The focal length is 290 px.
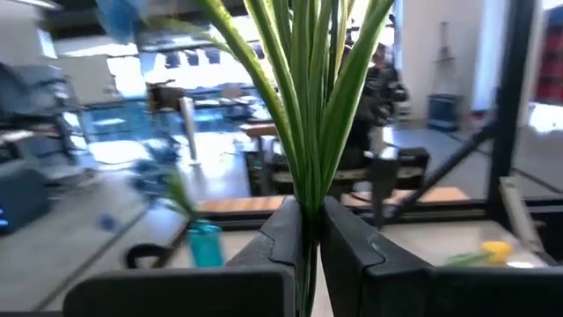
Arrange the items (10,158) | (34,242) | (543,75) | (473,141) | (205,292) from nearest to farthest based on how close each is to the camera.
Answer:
1. (205,292)
2. (473,141)
3. (34,242)
4. (10,158)
5. (543,75)

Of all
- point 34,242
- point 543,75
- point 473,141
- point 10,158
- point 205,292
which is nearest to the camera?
point 205,292

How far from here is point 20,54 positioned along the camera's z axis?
3.604m

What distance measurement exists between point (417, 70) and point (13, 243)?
5095 mm

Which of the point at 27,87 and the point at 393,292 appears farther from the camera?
the point at 27,87

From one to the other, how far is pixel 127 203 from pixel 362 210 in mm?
3037

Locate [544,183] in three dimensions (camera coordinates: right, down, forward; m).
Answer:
(2.333, 0.201, 2.522)

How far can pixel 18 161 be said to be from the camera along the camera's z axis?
2806mm

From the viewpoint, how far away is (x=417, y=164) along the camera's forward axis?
0.325m

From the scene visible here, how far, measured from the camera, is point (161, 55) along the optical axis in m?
3.941

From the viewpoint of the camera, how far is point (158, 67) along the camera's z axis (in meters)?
3.975

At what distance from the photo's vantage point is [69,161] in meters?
3.977

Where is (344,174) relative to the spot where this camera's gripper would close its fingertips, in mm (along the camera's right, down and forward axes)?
(60, -3, 223)

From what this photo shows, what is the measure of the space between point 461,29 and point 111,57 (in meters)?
4.762

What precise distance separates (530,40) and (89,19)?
4.840 meters

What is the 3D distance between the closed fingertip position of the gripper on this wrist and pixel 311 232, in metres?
0.015

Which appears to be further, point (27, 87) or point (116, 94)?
point (116, 94)

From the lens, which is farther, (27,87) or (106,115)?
(106,115)

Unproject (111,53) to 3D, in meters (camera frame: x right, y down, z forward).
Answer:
(-2.383, -1.483, 3.883)

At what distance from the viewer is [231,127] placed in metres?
4.257

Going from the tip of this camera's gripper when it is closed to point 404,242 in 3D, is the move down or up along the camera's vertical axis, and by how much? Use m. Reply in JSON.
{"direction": "down", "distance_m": 0.152}

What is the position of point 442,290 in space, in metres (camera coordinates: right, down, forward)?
(0.020, 0.016, 0.035)

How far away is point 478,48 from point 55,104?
546.1 centimetres

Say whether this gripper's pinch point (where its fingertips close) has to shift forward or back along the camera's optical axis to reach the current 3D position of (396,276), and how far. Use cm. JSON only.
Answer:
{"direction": "back", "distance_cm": 6.6}

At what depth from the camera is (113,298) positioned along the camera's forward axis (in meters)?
0.037

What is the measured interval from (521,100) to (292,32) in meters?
0.644

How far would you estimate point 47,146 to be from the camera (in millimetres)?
3524
